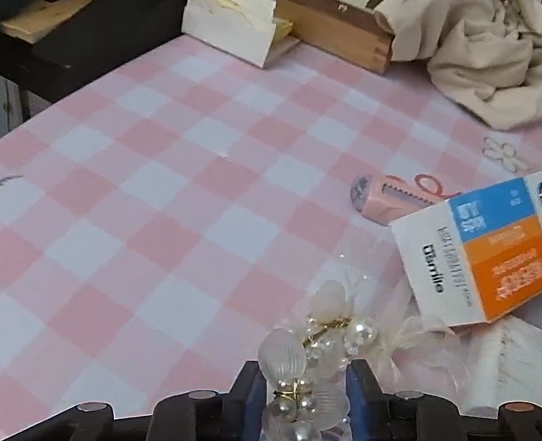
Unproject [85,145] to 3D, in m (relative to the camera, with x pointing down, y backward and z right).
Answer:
(-0.041, -0.261, -0.101)

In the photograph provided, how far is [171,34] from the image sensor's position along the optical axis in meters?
0.358

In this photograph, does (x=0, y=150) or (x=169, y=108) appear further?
(x=169, y=108)

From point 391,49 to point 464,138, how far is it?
0.083 metres

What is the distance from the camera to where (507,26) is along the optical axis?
371 millimetres

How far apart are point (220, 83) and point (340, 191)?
0.115 meters

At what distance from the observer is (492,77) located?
1.197ft

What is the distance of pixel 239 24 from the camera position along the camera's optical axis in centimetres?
33.8

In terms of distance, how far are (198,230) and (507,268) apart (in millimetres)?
139

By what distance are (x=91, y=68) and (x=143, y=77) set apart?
1.49 inches

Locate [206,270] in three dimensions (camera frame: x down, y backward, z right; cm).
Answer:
(2.2, -22.0, -2.8)

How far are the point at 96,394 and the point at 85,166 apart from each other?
0.124 meters

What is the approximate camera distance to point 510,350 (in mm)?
185

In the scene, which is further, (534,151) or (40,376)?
(534,151)

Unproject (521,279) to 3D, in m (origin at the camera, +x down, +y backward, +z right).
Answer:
(0.024, -0.198, 0.107)

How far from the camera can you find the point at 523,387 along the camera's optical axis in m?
0.174

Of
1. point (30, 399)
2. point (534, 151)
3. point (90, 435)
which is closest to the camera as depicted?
point (90, 435)

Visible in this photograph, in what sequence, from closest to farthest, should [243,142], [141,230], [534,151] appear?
1. [141,230]
2. [243,142]
3. [534,151]

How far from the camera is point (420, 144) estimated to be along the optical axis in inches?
12.66

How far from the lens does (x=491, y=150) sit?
1.112 feet

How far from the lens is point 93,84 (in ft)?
0.984

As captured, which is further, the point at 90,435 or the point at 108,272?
the point at 108,272

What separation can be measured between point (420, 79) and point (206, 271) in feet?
0.866
